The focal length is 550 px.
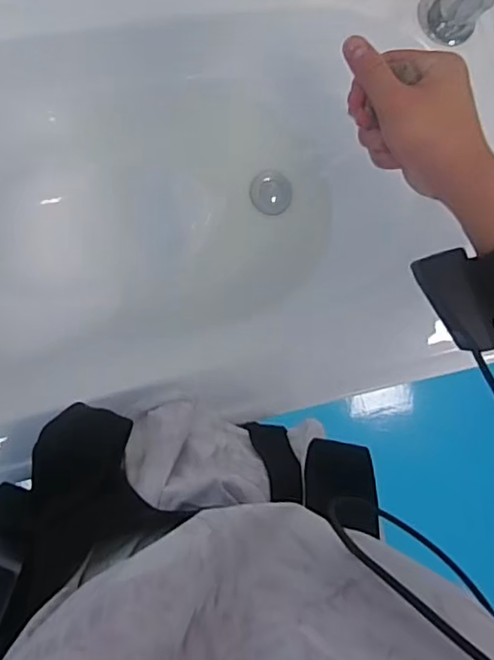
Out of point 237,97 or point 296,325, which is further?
point 296,325

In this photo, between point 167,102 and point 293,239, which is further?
point 293,239

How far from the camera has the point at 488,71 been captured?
738mm

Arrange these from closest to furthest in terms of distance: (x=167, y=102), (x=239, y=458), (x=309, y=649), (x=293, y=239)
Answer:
(x=309, y=649)
(x=239, y=458)
(x=167, y=102)
(x=293, y=239)

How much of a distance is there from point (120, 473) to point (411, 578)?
0.693 ft

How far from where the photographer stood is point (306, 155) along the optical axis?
2.801ft

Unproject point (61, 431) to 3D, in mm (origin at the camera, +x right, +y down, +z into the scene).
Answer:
(-174, 88, 499)

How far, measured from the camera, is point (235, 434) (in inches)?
21.68

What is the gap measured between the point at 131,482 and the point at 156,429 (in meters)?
0.052

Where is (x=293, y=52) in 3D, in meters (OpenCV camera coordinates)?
(0.066, -0.426, 0.797)

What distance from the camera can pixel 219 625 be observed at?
1.088 ft

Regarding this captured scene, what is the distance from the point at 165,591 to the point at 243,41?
0.763m

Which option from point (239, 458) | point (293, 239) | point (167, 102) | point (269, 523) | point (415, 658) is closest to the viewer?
point (415, 658)

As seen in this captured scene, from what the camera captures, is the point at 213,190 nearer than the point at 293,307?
Yes

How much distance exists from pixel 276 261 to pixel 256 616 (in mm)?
644

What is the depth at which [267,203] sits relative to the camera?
88.1 cm

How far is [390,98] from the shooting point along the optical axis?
1.288 ft

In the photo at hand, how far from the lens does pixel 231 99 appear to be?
2.672ft

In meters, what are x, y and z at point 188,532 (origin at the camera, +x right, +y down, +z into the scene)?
(-0.039, 0.112, 0.340)

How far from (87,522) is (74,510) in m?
0.020

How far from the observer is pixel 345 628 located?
33.5cm

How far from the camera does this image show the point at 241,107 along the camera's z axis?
82.2 cm

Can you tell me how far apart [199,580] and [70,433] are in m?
0.219
